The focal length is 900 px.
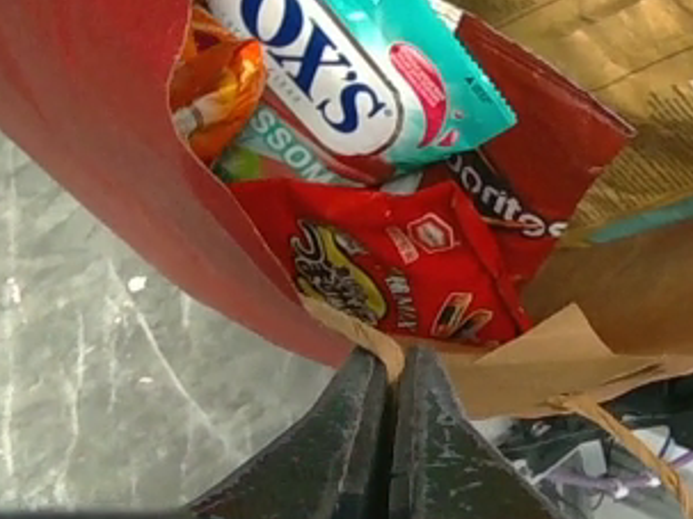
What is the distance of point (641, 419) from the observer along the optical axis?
53.9 centimetres

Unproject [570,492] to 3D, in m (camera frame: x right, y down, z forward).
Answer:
(0.158, 0.164, 0.619)

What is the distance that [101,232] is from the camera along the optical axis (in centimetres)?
41.0

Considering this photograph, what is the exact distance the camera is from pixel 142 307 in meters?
0.425

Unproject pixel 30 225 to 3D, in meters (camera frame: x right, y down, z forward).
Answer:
(-0.132, -0.015, 0.393)

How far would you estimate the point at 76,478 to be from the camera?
1.380ft

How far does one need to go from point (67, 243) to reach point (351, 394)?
31.3cm

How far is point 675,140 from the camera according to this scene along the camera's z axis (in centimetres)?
30.2

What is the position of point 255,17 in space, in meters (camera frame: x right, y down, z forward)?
(-0.026, -0.071, 0.266)

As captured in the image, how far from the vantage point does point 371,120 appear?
0.271 m

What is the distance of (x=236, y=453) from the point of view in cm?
46.3

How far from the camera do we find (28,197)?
0.390 meters

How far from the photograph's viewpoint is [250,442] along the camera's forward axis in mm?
466

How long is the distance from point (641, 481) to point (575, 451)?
79 mm
